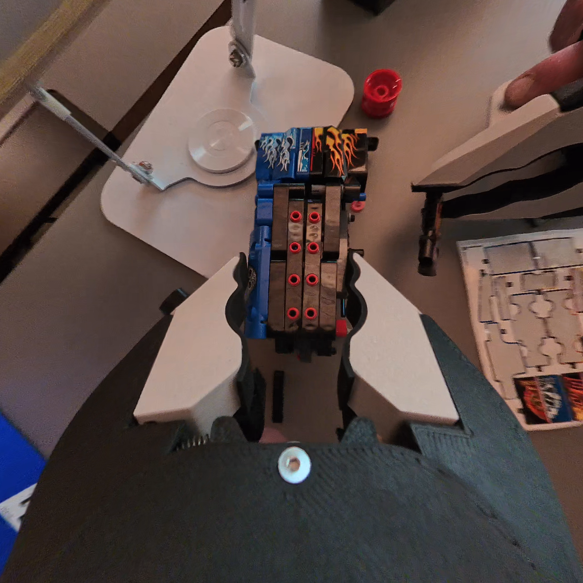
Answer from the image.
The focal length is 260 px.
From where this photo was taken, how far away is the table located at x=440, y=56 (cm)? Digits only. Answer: 22.7
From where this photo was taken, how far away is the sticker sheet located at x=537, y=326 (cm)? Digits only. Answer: 19.7
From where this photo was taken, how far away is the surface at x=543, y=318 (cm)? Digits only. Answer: 19.7
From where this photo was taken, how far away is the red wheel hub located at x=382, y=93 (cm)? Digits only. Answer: 22.1
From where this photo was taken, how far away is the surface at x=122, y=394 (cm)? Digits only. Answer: 6.7
